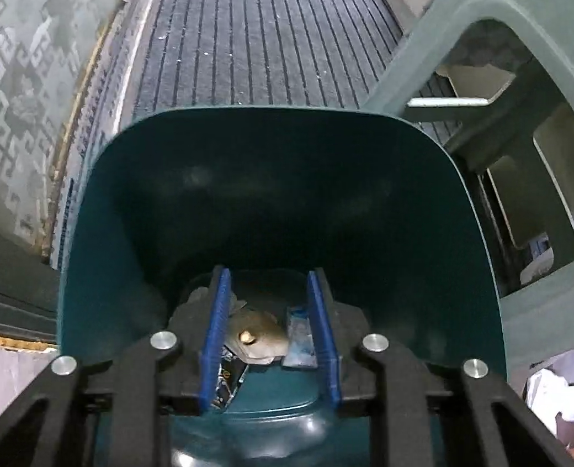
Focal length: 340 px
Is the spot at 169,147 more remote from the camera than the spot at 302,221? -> no
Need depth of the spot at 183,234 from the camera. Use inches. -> 11.4
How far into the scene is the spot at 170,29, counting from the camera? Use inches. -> 22.4
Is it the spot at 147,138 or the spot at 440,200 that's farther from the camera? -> spot at 440,200
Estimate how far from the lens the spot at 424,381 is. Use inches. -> 2.9
